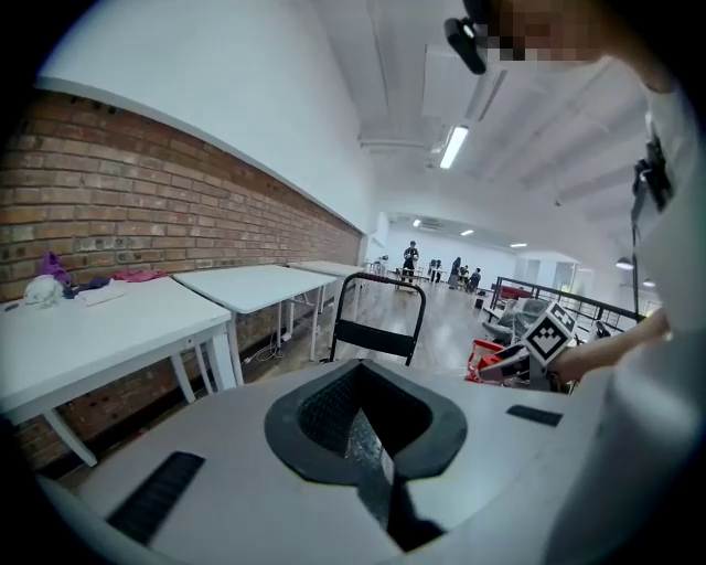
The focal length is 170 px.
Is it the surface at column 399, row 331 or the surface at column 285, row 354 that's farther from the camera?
the surface at column 399, row 331
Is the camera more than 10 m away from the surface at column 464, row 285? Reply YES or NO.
NO
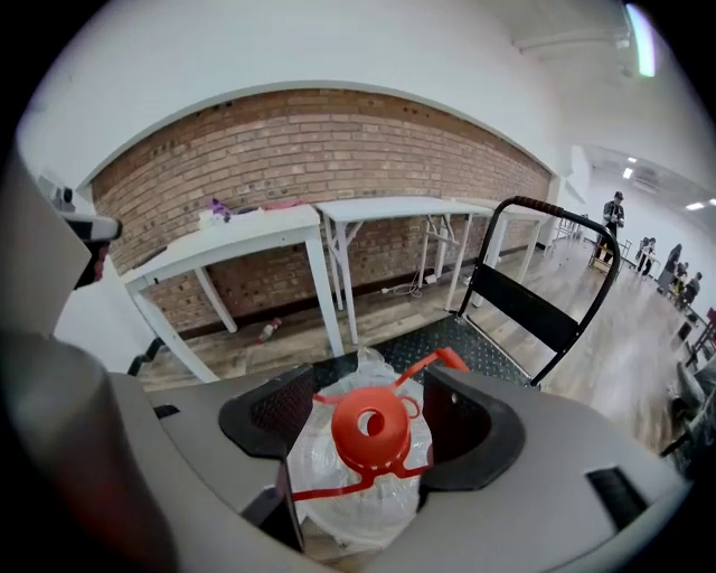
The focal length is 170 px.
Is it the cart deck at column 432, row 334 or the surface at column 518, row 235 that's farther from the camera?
the surface at column 518, row 235
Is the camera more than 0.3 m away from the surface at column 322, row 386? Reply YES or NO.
YES
